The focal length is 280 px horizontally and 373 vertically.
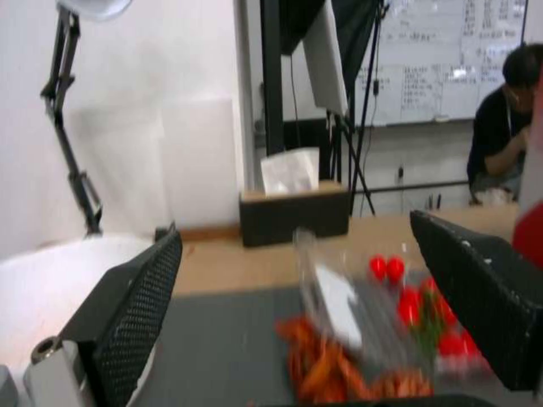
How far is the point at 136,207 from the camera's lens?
25.04 inches

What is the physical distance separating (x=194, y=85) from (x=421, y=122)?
226.3cm

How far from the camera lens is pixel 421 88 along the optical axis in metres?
2.239

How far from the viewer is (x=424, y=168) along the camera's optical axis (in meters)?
2.554

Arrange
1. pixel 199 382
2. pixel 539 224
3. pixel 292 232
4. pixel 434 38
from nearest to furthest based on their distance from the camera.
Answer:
pixel 199 382 < pixel 539 224 < pixel 292 232 < pixel 434 38

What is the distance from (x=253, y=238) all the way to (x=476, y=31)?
257.2cm

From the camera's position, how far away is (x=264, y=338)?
12.93 inches

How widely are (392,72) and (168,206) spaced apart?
2161 millimetres

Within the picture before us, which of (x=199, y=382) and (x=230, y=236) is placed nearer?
(x=199, y=382)

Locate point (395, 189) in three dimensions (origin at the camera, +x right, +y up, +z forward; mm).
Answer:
(1180, 124, 2585)

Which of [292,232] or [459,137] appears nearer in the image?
[292,232]

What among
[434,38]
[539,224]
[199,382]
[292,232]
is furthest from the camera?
[434,38]

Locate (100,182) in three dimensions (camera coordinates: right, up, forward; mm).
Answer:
(-389, 42, 624)

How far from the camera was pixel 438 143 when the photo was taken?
98.53 inches

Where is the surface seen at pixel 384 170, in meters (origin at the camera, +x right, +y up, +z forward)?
(1.068, 0.256, 2.548)

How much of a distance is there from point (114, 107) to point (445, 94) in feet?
8.226

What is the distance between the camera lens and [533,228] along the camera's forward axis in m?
0.397

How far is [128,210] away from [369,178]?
2.305 m

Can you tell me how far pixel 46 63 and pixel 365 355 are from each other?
72.4 cm

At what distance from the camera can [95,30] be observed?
564mm

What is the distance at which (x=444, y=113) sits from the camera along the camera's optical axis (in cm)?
229.0

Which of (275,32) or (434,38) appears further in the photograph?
(434,38)

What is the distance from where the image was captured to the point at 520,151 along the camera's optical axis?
1.496 meters
